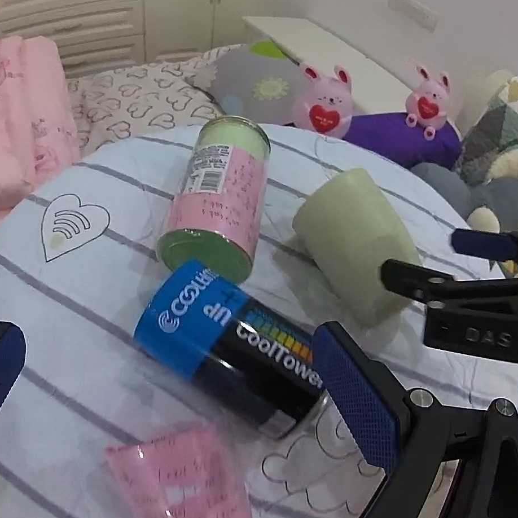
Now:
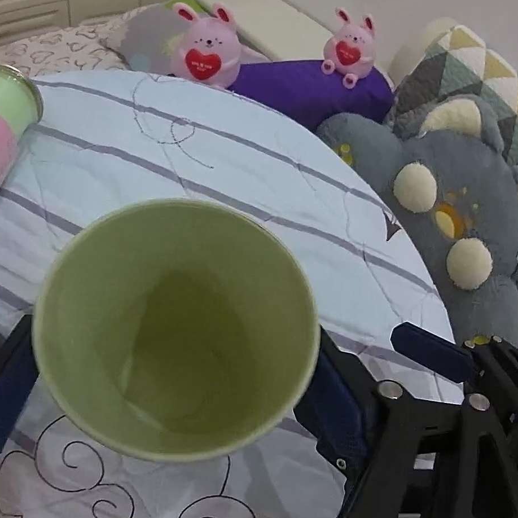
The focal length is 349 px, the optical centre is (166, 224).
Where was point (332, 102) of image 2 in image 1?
[415, 152]
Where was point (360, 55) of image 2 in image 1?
[438, 110]
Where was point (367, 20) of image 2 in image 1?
[444, 78]
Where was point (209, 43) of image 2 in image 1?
[331, 101]
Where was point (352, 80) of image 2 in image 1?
[431, 133]
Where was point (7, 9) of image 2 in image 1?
[84, 39]
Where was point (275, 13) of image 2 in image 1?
[348, 60]
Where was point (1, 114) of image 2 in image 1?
[260, 162]
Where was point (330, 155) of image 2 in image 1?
[449, 208]
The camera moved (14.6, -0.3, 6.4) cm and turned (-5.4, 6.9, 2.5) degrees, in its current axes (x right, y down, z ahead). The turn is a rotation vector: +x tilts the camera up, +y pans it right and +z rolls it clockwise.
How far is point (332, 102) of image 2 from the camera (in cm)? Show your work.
Match in image 1: (415, 152)
Lens distortion: too large to triangulate
Depth ~ 60.3 cm
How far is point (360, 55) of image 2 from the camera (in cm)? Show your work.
Match in image 1: (438, 110)
Lens distortion: too large to triangulate
Depth ~ 57.4 cm
